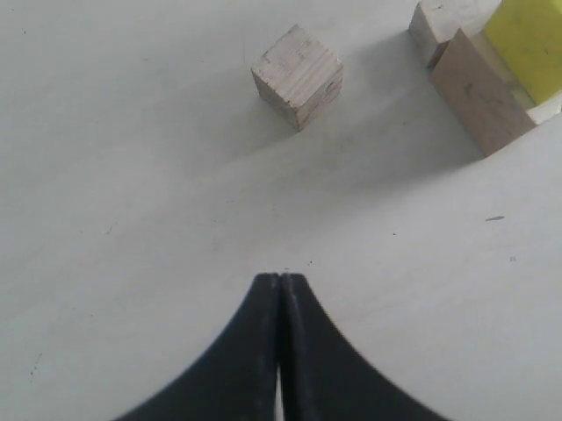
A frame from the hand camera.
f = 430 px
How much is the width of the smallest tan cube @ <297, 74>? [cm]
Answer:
Around 6.2 centimetres
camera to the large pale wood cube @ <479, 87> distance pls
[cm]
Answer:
Around 30.0 centimetres
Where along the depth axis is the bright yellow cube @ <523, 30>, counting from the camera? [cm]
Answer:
Around 24.6 centimetres
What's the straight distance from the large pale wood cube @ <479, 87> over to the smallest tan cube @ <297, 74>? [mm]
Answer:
Around 126 millimetres
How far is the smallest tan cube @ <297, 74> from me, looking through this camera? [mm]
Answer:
Around 318 millimetres
